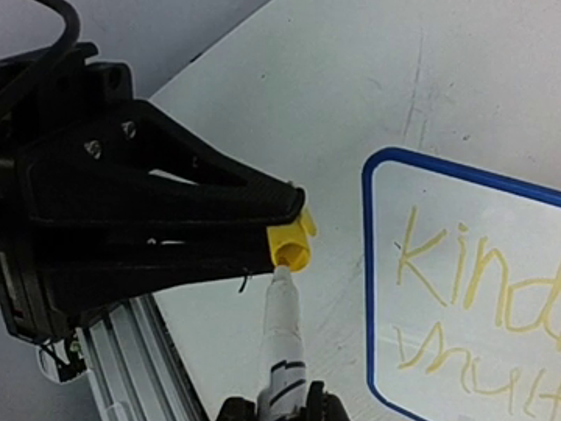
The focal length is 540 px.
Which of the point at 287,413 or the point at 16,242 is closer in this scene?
the point at 287,413

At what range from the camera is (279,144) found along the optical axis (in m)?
0.545

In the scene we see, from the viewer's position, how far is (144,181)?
0.153 meters

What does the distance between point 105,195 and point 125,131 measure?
3.6cm

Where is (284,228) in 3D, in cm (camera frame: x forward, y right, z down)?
(15.4, 0.1, 0.5)

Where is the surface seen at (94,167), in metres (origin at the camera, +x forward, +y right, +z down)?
(0.151, -0.055, -0.012)

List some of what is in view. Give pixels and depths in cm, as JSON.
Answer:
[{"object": "white marker", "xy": [285, 343], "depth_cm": 11.2}, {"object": "cap", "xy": [290, 239], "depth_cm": 15.3}]

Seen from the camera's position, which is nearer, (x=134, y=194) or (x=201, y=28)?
(x=134, y=194)

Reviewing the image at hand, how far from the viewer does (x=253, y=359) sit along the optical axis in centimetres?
45.9

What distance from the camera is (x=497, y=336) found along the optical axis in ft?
0.865

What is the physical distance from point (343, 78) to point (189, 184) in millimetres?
420

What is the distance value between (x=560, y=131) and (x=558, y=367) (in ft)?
0.801

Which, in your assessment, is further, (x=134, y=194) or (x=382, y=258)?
(x=382, y=258)

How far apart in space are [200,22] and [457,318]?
20.79 inches

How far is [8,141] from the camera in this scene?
0.505 feet

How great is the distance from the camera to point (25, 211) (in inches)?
5.89

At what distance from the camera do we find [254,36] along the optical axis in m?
0.637

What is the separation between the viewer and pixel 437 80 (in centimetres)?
49.2
